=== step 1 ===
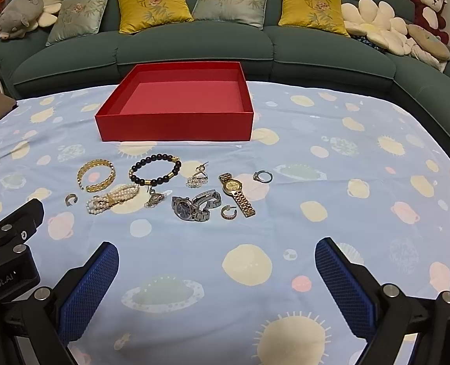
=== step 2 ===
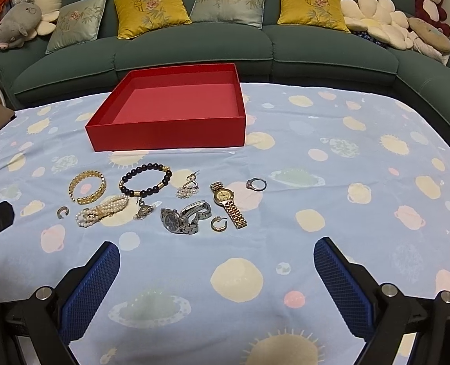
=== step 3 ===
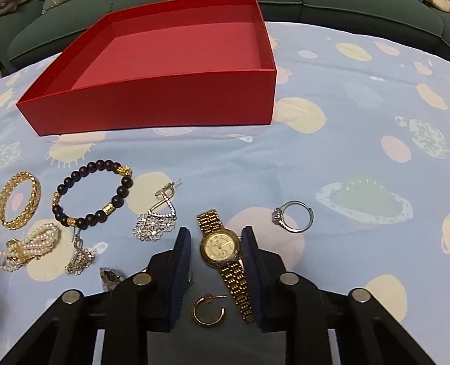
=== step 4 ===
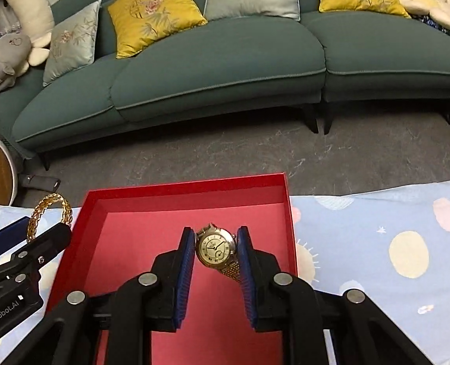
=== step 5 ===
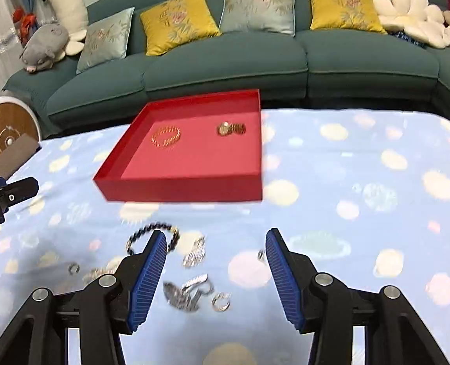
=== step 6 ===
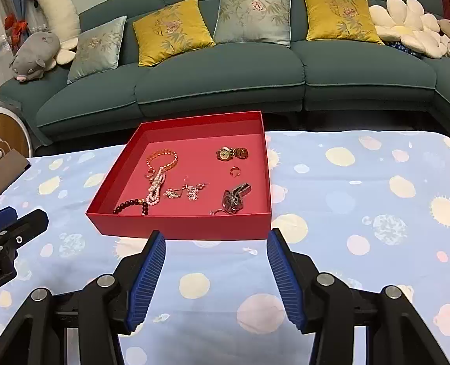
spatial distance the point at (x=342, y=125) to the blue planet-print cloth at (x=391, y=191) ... 92.2 cm
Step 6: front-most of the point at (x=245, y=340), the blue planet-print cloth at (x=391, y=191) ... the point at (x=245, y=340)
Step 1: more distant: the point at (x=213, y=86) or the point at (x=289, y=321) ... the point at (x=213, y=86)
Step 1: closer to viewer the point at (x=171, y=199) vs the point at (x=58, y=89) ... the point at (x=171, y=199)
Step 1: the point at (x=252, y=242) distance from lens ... 24.0 cm
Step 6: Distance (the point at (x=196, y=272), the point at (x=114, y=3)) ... 177.8 cm
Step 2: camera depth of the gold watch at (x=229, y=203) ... 27.3 cm
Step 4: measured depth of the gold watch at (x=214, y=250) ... 12.1 cm
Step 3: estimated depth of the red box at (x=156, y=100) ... 16.2 cm
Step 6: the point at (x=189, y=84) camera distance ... 88.4 cm
